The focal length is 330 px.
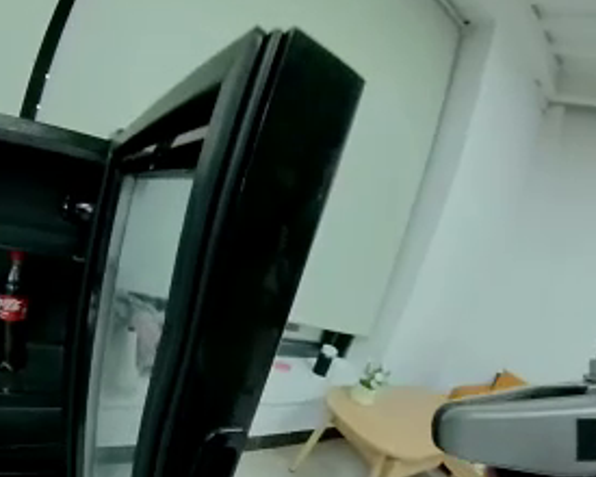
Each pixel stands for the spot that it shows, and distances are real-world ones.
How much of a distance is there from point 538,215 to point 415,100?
1.280 metres

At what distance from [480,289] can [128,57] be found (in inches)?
90.26

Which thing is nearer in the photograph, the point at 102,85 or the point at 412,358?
the point at 102,85

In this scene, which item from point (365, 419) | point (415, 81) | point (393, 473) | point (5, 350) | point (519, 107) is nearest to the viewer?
point (5, 350)

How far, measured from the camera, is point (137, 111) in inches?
40.32

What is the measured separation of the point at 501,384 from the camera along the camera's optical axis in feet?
6.146

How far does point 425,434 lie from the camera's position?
3.634 feet

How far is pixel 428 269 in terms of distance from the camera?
169.4 centimetres

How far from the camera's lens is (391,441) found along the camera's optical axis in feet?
3.203

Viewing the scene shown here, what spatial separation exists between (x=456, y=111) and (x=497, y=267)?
1.133 m

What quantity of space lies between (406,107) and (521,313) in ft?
5.079

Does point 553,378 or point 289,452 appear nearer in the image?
point 289,452

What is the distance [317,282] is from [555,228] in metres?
1.786

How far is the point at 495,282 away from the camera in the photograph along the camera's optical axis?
2.211 metres

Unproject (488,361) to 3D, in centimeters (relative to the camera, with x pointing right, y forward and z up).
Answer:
(138.7, 206.7, -79.9)

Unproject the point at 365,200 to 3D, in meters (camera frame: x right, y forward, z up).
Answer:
(0.316, 1.587, 0.184)

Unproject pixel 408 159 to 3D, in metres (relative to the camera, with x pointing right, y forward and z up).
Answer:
(0.563, 1.710, 0.419)

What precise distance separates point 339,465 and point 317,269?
100.7 centimetres

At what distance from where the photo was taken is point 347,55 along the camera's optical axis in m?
1.407

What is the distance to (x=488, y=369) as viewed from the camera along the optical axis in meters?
2.047

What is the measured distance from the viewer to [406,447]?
96.1cm

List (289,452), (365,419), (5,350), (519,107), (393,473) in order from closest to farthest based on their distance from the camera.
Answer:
(5,350) → (393,473) → (365,419) → (289,452) → (519,107)
